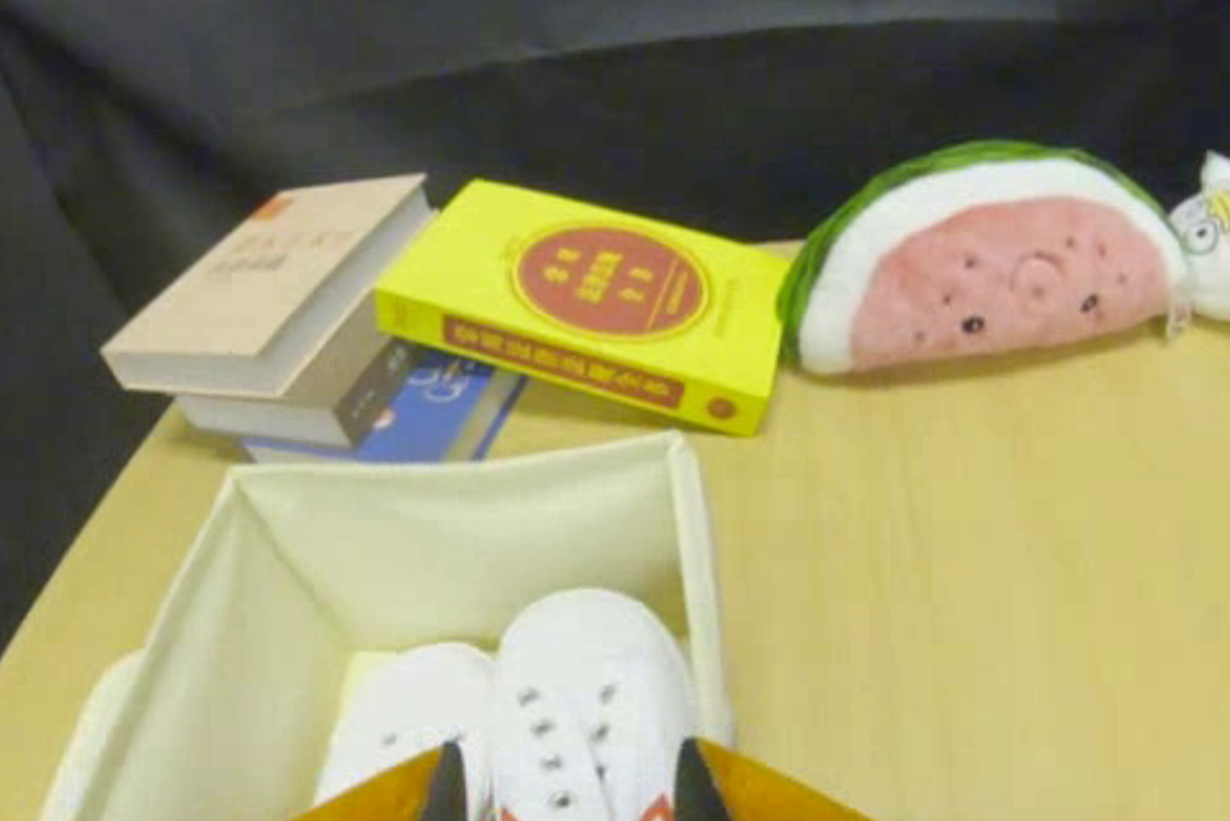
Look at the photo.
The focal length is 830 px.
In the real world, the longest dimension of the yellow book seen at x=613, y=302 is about 26.2 cm.
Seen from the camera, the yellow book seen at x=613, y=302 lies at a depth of 53.1 cm.
